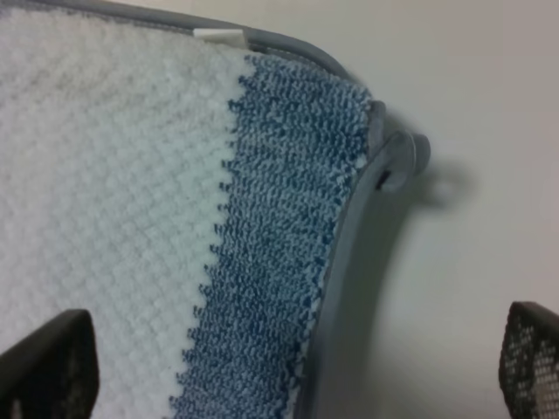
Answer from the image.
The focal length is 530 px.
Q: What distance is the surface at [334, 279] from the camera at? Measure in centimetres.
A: 19.2 centimetres
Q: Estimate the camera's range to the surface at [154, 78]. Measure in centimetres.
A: 18.9 centimetres
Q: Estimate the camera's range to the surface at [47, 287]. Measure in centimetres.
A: 20.6 centimetres
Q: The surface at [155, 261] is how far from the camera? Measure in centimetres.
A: 20.1 centimetres
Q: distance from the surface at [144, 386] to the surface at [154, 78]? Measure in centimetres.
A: 11.2 centimetres
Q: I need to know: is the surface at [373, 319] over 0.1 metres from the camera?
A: yes
